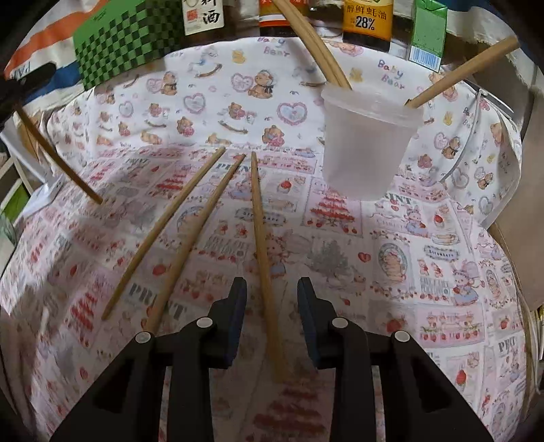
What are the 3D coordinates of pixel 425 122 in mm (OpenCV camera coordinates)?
(189, -131, 181)

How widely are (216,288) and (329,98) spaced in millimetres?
171

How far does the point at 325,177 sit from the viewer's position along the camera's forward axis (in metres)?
0.214

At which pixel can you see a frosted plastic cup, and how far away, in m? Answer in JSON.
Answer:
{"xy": [363, 143], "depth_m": 0.148}

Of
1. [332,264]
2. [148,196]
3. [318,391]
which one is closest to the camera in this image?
[318,391]

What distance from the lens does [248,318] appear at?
0.123 m

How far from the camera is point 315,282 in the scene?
14.0 centimetres

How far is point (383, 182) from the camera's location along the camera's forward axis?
0.179 metres

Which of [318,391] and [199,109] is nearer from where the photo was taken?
[318,391]

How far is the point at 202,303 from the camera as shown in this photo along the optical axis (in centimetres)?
13.0

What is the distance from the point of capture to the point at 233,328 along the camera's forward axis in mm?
77

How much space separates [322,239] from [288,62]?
19.3 centimetres

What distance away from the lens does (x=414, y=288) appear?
13.1 cm

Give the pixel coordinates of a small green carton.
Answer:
[426,30]

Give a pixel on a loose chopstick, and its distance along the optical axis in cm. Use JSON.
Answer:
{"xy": [263, 245], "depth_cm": 16.1}

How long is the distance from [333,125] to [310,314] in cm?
15.3

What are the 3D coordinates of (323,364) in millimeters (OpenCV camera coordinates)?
(19, 49, 63)

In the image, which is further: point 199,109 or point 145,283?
point 199,109

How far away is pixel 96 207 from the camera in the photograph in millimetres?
197

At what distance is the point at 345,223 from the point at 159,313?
0.166 metres
